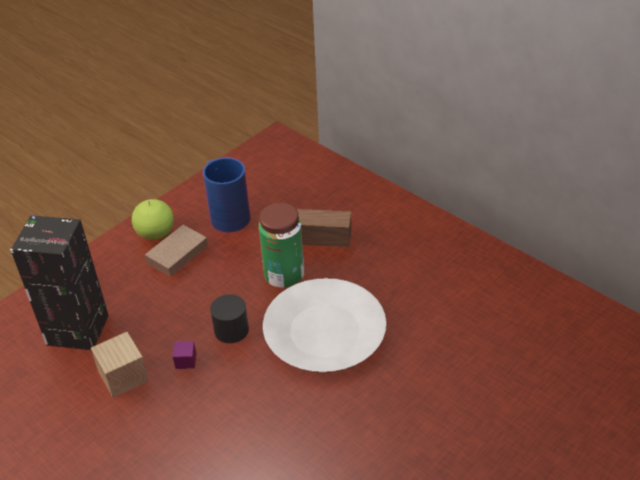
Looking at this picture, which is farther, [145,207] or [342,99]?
[342,99]

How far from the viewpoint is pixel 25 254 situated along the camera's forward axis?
1.212 metres

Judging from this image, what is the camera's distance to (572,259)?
1570 mm

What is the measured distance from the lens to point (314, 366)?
4.197ft

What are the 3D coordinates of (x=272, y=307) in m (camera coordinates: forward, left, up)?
(1.361, 0.071, -0.101)

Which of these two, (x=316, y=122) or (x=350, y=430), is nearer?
(x=350, y=430)

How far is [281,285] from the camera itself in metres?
1.406

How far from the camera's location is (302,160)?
1.648 meters

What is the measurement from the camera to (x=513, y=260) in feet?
4.731

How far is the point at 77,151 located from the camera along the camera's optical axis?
312.7 centimetres

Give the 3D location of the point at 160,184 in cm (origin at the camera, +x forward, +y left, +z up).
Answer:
(298.1, 52.5, 18.3)

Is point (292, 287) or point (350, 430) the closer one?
point (350, 430)

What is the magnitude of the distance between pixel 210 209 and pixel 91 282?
0.267 m

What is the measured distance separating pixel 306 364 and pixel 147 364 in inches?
9.19

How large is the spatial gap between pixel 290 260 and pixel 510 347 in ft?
1.147

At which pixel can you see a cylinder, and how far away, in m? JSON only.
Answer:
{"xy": [229, 318], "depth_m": 1.304}

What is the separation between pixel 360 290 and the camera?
1.380 metres

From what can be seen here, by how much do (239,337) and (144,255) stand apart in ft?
0.830

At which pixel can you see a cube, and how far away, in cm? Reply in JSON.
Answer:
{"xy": [184, 355], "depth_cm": 128.7}
